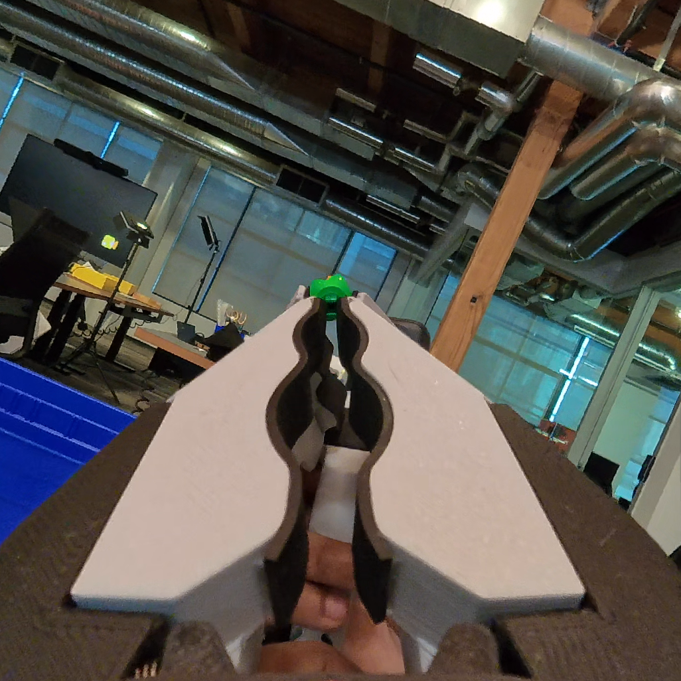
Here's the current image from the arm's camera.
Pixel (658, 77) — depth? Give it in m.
2.52
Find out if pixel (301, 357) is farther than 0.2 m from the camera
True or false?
false
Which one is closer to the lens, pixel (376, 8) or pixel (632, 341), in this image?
pixel (376, 8)
